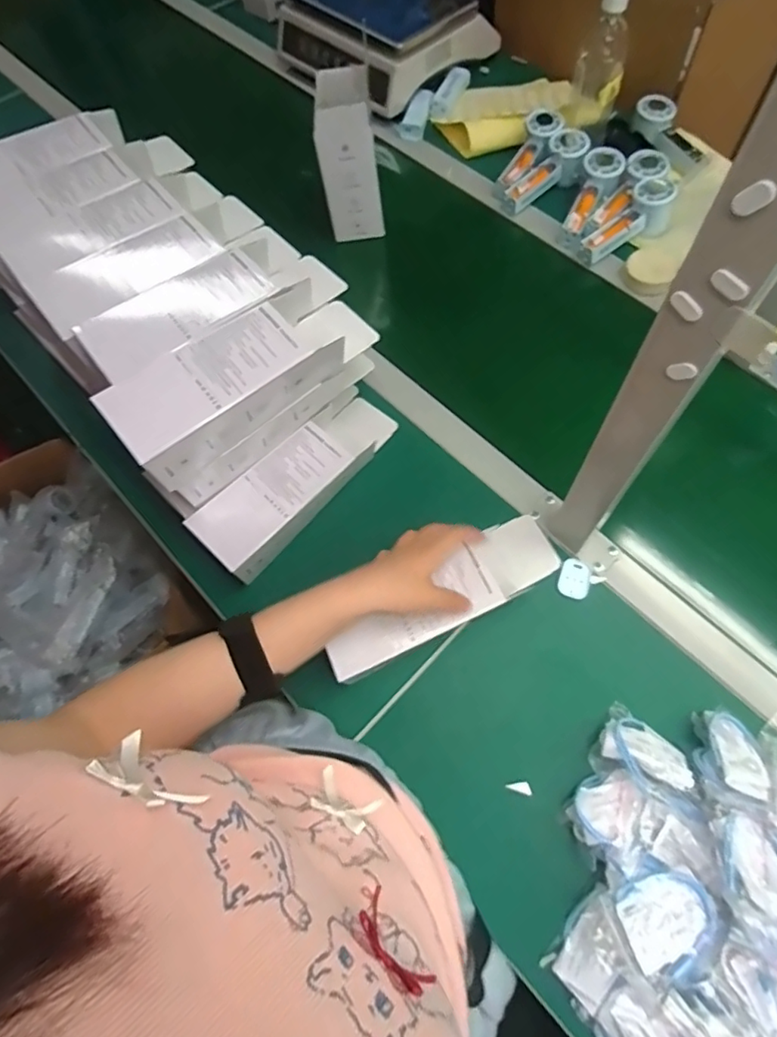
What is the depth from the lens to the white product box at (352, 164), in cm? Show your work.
Edges: (335, 68), (356, 241)
Physical span across the view ≈ 23.7 cm
Apparent span = sqrt((356 - 335)^2 + (241 - 68)^2) = 174 px
Focal length ≈ 560 px
Distance = focal length * physical span / apparent span = 560 * 23.7 / 174 = 76.3 cm
